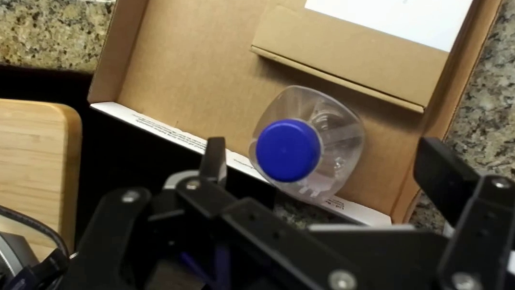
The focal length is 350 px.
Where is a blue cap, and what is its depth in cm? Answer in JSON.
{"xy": [288, 151], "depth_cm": 16.4}
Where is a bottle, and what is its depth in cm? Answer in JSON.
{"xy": [307, 141], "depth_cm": 16.3}
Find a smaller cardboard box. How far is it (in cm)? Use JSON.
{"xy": [369, 3], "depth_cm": 30.1}
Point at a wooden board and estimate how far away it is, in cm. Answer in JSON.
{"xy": [13, 136], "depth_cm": 30.9}
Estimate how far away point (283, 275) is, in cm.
7.5
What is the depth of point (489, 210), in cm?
9.4
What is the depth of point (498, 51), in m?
0.301
